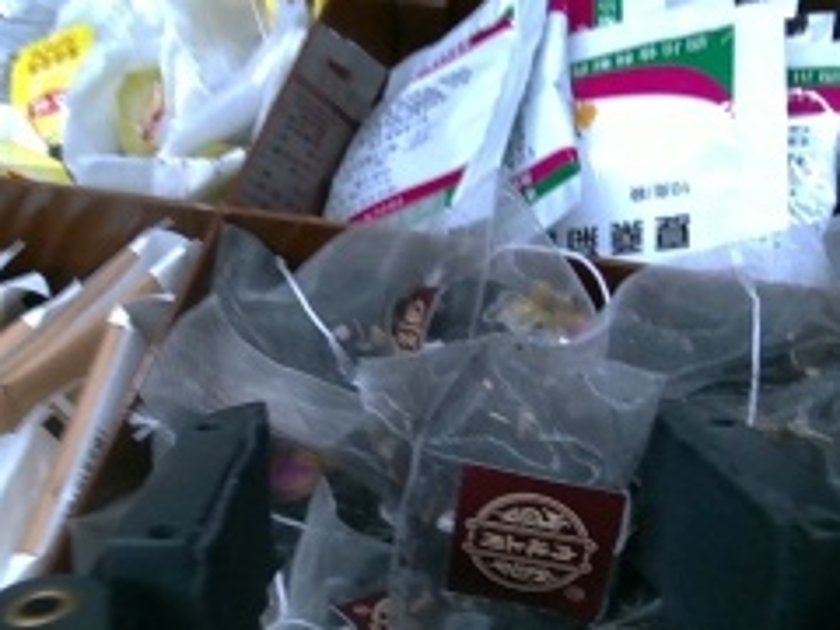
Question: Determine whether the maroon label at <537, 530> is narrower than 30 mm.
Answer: Yes.

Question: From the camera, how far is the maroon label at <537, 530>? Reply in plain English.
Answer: Close to 96 mm.

